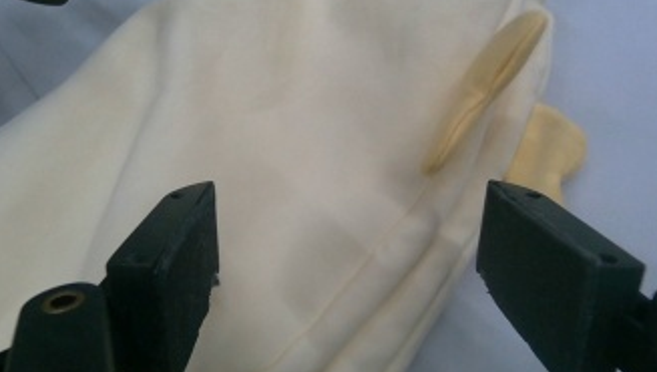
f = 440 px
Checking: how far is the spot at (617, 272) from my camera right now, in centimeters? 6.6 cm
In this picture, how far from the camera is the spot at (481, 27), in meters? 0.131 m
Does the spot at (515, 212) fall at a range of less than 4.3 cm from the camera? No
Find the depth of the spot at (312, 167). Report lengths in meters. 0.135 m
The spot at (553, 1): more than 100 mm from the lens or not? Yes
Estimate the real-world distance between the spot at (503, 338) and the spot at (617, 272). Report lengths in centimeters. 7.1 cm
